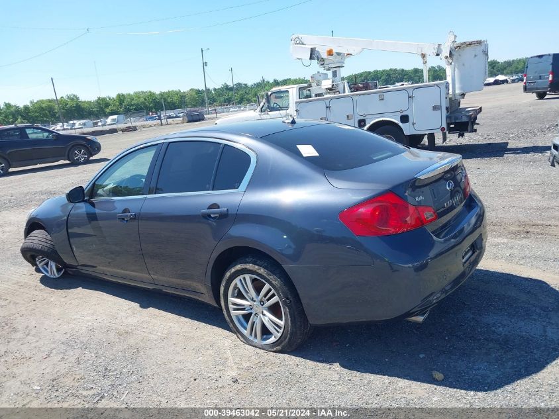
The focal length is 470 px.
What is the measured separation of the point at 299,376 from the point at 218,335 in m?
0.96

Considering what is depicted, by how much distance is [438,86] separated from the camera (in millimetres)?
10974

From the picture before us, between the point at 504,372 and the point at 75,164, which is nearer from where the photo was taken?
the point at 504,372

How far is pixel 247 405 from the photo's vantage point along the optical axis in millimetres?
3018

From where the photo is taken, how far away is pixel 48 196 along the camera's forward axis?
11.8 meters

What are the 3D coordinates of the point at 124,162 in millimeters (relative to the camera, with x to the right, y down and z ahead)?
(-1529, -465, 4696)

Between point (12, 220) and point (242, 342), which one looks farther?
point (12, 220)

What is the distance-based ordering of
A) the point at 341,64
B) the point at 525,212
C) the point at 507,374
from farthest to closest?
the point at 341,64 → the point at 525,212 → the point at 507,374

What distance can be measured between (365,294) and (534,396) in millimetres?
1116

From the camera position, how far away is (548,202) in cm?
665

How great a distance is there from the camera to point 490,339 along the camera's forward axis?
3.41 meters

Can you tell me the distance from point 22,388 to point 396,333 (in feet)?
9.30

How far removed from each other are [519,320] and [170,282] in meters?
2.86

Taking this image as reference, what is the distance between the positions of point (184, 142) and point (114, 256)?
1.35 meters

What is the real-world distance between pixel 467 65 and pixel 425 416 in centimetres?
1120

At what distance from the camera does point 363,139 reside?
4179 millimetres

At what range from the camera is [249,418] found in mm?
2895

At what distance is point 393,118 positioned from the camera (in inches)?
457

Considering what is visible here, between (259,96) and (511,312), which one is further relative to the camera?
(259,96)

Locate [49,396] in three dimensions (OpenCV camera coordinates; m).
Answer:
(-1.63, 1.32, 3.36)

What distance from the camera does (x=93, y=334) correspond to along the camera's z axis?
4220 millimetres

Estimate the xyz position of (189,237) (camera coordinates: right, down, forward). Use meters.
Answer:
(-0.73, 0.23, 3.85)

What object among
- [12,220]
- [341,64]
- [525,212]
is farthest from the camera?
[341,64]
